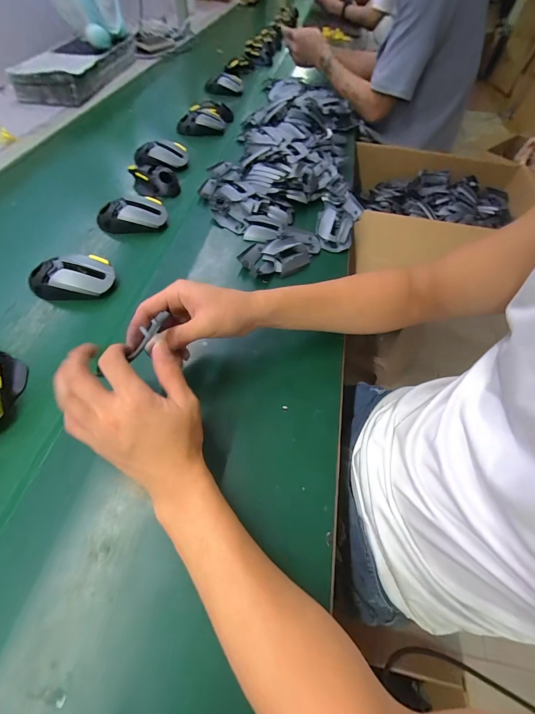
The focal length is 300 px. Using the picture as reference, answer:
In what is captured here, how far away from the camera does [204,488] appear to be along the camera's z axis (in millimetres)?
242

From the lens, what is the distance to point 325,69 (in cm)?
87.8

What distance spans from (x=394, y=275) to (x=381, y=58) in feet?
2.929

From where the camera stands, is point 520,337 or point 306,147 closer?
point 520,337

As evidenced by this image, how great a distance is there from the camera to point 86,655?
0.230 meters

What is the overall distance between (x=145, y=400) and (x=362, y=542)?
32.5cm

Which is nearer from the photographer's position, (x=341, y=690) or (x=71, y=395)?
(x=341, y=690)

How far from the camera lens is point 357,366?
1124 millimetres

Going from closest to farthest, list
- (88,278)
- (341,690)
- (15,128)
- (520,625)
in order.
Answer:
(341,690)
(520,625)
(88,278)
(15,128)

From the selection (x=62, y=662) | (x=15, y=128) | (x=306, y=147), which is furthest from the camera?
(x=15, y=128)

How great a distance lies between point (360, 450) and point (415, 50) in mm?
971

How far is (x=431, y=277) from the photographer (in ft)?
1.114

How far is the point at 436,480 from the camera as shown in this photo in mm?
311

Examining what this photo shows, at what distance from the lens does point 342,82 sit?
885mm

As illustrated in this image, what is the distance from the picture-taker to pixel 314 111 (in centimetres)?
73.2

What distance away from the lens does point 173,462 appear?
238 mm

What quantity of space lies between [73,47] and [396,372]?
145.4cm

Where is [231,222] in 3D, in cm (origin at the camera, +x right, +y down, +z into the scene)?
(-6.5, -24.4, 53.9)

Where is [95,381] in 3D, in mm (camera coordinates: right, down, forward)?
(-138, 20, 239)

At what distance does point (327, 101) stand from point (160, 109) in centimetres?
61.8

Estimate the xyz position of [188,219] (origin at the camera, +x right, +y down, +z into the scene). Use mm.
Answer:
(-144, -250, 541)

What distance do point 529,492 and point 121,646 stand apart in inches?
13.10

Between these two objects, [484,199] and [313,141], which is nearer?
[313,141]
